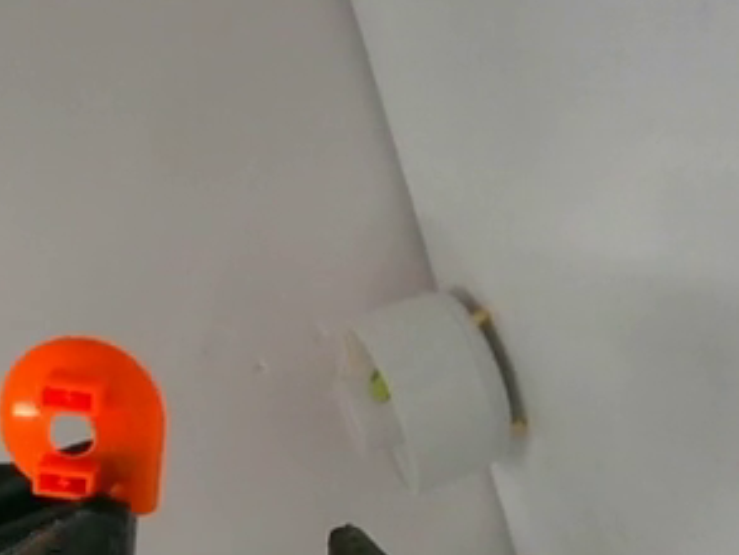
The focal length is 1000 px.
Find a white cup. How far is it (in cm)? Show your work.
Pixel: (432, 387)
Edges: (398, 303), (457, 480)
Apparent size = sqrt((457 - 398)^2 + (480 - 303)^2) = 187 px
Real size ≈ 14.2 cm
Depth = focal length * real size / apparent size = 1000 * 14.2 / 187 = 75.9 cm
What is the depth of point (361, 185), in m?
0.829
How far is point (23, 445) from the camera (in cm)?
27.2
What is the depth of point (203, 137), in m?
0.799
